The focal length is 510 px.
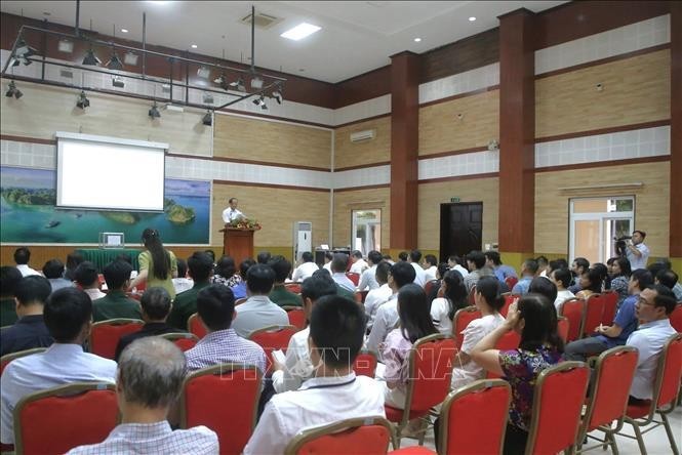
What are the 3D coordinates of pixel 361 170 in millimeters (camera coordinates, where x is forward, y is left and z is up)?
(15227, -607, 1686)

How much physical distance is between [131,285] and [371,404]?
3.90 m

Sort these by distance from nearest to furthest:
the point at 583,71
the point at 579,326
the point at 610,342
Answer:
1. the point at 610,342
2. the point at 579,326
3. the point at 583,71

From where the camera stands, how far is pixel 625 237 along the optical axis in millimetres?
8766

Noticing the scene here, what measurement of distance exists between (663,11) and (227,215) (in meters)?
9.65

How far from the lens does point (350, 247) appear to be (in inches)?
610

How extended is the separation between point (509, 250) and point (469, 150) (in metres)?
2.79

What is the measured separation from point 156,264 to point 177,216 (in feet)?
27.8

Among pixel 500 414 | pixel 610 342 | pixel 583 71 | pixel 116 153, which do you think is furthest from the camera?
pixel 116 153

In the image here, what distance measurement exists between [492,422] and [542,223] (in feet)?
31.3

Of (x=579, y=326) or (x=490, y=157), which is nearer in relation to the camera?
(x=579, y=326)

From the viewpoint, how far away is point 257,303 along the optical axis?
368 cm

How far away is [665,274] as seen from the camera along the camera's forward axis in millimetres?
4887

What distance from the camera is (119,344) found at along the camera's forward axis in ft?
9.14

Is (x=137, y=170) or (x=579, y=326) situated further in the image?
(x=137, y=170)

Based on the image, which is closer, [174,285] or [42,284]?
[42,284]

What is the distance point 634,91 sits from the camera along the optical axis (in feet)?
31.5

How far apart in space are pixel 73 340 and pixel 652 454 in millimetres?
3655

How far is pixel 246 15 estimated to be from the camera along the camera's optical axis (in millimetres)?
11180

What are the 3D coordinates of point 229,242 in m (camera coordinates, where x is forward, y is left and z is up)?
(10.55, 2.29, -0.31)

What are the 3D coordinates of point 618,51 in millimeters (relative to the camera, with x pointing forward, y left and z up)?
(9773, -5283, 3343)

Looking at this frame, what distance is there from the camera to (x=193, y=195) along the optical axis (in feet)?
43.9

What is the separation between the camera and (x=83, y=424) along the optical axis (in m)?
2.04
